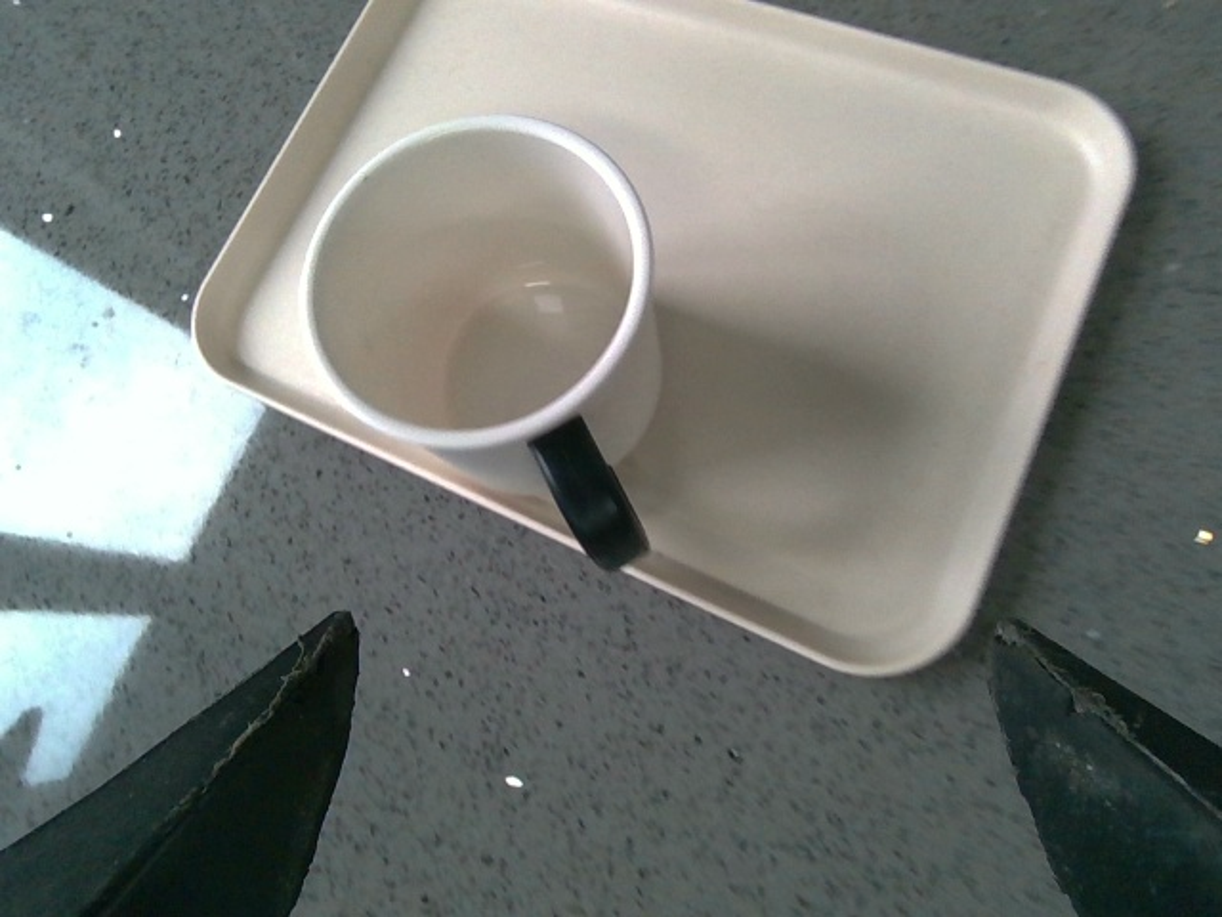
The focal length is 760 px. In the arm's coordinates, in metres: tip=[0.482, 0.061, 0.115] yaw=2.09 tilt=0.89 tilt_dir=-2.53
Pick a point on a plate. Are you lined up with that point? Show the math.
Plate: at (898, 287)
Spot straight below the gripper: (687, 707)
Gap right in the image ≈ 0.079 m
Gap up in the image ≈ 0.144 m
Image right, in the arm's axes = (cos(yaw), sin(yaw)) = (cos(2.09), sin(2.09)) = (-0.496, 0.868)
Image up, in the arm's axes = (-sin(yaw), cos(yaw)) = (-0.868, -0.496)
Move = gap right × image right + gap up × image up = 0.079 × (-0.496, 0.868) + 0.144 × (-0.868, -0.496) = (-0.164, -0.003) m
New position = tip + move = (0.482, 0.061) + (-0.164, -0.003) = (0.318, 0.058) m
Length of the move = √((-0.164)² + (-0.003)²) = 0.164 m
Lined up (within 0.02 m)? 0.164 ≥ 0.02, so no
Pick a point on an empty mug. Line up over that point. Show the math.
Empty mug: at (482, 287)
Spot straight below the gripper: (687, 707)
Gap right in the image ≈ -0.072 m
Gap up in the image ≈ 0.145 m
Image right, in the arm's axes = (cos(yaw), sin(yaw)) = (cos(2.09), sin(2.09)) = (-0.496, 0.868)
Image up, in the arm's axes = (-sin(yaw), cos(yaw)) = (-0.868, -0.496)
Move = gap right × image right + gap up × image up = -0.072 × (-0.496, 0.868) + 0.145 × (-0.868, -0.496) = (-0.090, -0.134) m
New position = tip + move = (0.482, 0.061) + (-0.090, -0.134) = (0.392, -0.073) m
Length of the move = √((-0.090)² + (-0.134)²) = 0.161 m
Lined up before moving (within 0.02 m)? 0.161 ≥ 0.02, so no
